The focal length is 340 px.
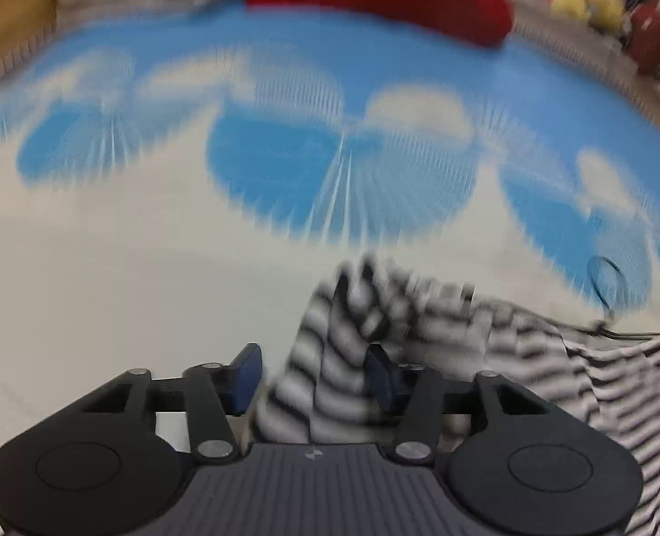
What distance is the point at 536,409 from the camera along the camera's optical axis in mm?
71

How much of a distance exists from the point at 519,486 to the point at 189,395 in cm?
8.0

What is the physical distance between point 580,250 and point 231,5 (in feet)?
2.418

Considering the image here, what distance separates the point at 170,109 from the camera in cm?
30.5

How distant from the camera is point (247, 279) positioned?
0.708 feet

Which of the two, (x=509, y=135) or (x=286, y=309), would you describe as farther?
(x=509, y=135)

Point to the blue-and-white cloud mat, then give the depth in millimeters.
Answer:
(281,172), 268 millimeters

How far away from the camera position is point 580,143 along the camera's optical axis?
0.396 metres

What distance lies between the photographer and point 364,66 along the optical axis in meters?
0.394

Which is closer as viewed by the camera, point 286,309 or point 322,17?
point 286,309

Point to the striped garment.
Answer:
[529, 353]

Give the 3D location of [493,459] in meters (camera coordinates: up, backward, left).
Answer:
(-0.038, -0.052, -0.032)

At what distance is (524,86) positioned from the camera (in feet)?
1.526

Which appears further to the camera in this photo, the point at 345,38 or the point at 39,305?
the point at 345,38

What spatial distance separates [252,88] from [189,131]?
9.8 centimetres

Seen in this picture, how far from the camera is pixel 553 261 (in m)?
0.260

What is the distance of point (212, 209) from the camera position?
0.241m

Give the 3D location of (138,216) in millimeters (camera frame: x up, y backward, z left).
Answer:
(40, -231, 150)

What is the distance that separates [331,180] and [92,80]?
40.7 centimetres
